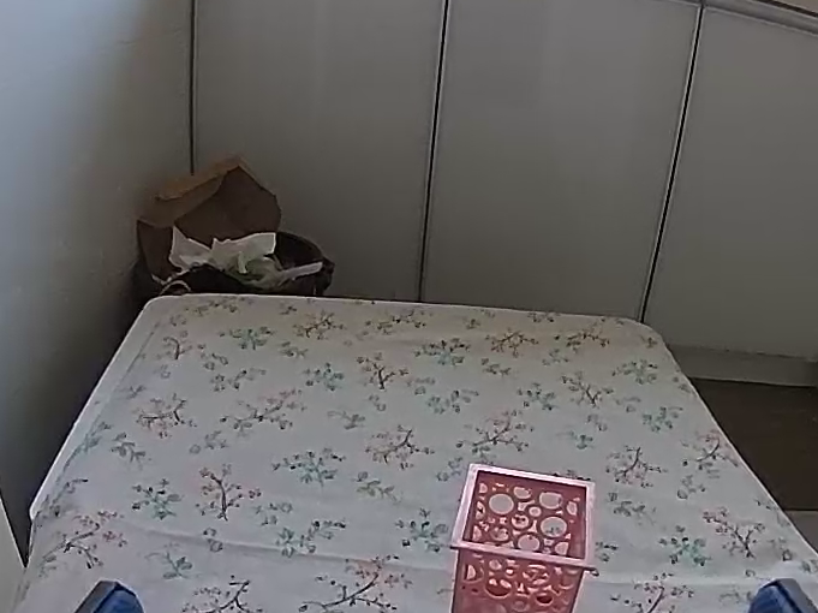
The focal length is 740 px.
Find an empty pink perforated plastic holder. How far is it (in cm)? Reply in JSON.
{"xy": [521, 565], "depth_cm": 37.8}
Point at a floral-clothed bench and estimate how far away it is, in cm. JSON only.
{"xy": [258, 439], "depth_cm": 59.7}
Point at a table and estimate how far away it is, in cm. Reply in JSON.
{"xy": [329, 390], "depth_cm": 67.2}
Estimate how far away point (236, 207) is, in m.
1.010
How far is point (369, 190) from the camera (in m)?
1.159
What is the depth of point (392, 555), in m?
0.505
